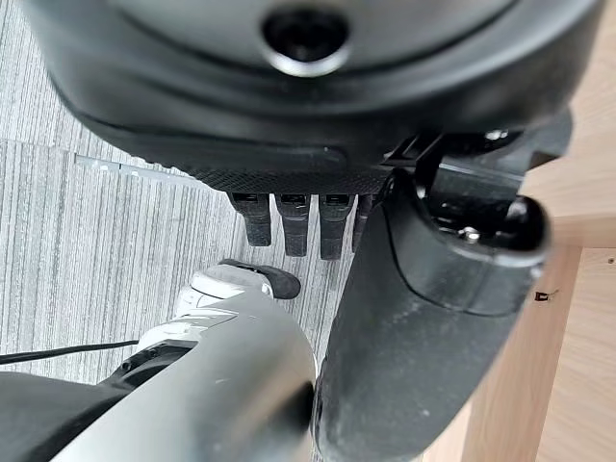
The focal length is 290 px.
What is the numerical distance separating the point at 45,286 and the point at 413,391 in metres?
0.665

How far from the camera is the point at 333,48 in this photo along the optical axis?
4.2 cm

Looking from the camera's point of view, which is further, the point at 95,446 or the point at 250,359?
the point at 250,359

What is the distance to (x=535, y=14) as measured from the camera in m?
0.037

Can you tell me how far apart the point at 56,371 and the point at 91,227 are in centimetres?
26.3

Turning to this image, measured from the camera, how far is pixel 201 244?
553 millimetres

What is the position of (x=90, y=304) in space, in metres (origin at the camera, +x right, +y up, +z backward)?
(-0.413, -0.110, -0.523)

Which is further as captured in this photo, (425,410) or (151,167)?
(151,167)

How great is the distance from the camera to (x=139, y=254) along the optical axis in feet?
1.747

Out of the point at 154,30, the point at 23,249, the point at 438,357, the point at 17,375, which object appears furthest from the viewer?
the point at 23,249

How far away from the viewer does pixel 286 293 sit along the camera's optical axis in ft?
1.895

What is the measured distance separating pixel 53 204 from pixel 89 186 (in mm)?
64

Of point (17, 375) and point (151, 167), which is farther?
point (151, 167)

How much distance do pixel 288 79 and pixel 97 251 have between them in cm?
61.5

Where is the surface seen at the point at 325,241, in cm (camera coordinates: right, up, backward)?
(0.2, 0.1, -17.0)

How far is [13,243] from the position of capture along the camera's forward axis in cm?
48.6

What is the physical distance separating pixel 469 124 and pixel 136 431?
0.104 metres

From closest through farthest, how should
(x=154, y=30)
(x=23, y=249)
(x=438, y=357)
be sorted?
(x=154, y=30)
(x=438, y=357)
(x=23, y=249)

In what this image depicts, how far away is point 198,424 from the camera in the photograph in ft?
0.281

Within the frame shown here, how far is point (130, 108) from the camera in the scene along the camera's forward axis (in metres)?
0.050

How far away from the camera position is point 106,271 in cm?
52.3

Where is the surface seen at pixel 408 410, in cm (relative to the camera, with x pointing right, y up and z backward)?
(2.0, -4.0, -7.0)

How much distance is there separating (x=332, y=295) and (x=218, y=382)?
0.527 m
